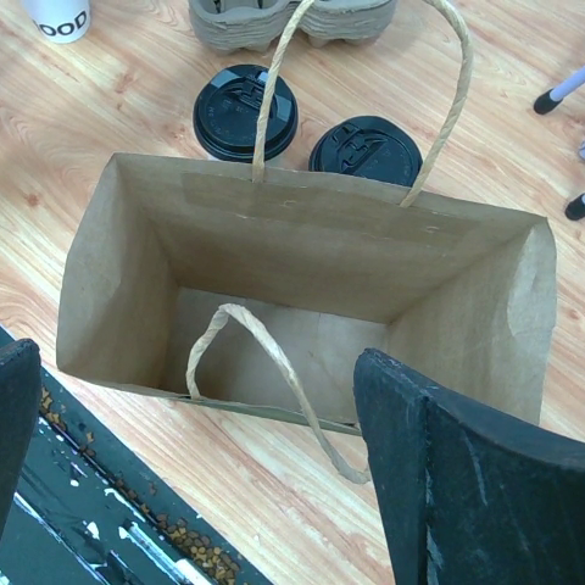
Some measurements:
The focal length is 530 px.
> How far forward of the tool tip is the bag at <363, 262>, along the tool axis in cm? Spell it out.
Fifteen centimetres.
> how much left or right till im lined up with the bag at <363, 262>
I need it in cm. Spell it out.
Right by ten centimetres.
